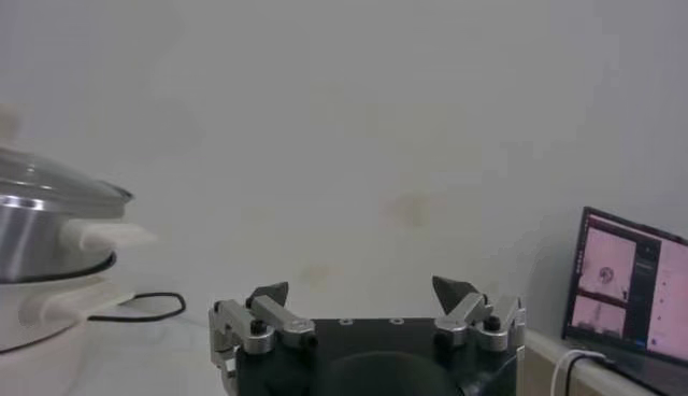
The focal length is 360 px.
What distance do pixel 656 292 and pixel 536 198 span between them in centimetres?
28.1

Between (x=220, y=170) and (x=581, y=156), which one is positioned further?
(x=581, y=156)

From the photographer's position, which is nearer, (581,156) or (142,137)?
(142,137)

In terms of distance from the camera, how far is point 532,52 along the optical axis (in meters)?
0.730

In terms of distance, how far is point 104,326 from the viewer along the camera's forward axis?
1.765 feet

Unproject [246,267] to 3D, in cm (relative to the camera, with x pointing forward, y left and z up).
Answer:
(66.7, 18.8, -11.8)

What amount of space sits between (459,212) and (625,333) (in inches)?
14.98

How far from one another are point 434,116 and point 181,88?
48.9 cm

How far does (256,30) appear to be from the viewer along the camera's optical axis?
65.9cm

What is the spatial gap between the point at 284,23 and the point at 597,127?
27.13 inches

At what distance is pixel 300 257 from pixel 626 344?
64.0 cm

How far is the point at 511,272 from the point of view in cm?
74.5

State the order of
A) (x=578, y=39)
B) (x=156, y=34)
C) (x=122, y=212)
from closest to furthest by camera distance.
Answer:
(x=122, y=212), (x=156, y=34), (x=578, y=39)

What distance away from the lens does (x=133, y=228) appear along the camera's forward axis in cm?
34.0

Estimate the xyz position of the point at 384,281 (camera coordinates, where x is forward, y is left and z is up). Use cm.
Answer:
(70.3, -7.5, -15.2)

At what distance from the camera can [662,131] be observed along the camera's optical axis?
2.559 ft

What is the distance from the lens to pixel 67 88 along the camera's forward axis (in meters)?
0.654

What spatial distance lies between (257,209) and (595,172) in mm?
719

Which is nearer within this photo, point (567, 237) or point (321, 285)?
point (321, 285)

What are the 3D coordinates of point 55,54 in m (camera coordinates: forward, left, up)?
(0.653, 0.543, 0.279)

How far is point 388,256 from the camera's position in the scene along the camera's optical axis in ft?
2.307

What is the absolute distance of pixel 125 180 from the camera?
25.89 inches

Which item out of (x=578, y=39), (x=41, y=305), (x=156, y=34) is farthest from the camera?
(x=578, y=39)
